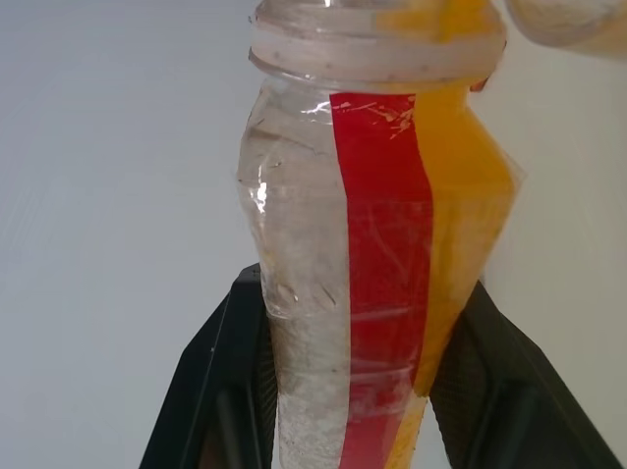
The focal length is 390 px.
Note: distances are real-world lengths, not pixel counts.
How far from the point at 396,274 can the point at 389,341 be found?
13mm

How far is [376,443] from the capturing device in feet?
0.268

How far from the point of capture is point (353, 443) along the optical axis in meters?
0.082

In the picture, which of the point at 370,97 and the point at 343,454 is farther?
the point at 343,454

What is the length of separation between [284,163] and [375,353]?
3.6cm

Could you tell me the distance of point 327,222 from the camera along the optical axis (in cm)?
5.9

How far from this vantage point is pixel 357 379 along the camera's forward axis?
0.228 ft

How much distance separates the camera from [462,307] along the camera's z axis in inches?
2.59

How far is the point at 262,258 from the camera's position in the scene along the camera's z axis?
6.7 centimetres

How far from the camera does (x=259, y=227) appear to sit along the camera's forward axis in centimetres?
6.5

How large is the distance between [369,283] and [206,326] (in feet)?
0.095

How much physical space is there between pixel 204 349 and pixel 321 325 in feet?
0.064

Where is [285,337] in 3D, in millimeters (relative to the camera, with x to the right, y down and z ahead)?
(-5, 19, 69)

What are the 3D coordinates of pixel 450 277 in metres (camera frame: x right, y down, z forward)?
(0.022, 0.007, 0.063)

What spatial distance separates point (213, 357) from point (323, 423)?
0.032m

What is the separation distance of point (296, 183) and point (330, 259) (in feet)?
0.043

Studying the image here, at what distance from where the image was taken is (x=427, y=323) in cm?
6.4

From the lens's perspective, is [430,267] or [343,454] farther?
[343,454]

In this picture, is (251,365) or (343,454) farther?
(343,454)

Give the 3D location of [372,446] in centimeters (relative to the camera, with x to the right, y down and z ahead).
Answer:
(1.3, 4.6, 8.2)

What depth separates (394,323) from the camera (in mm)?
63
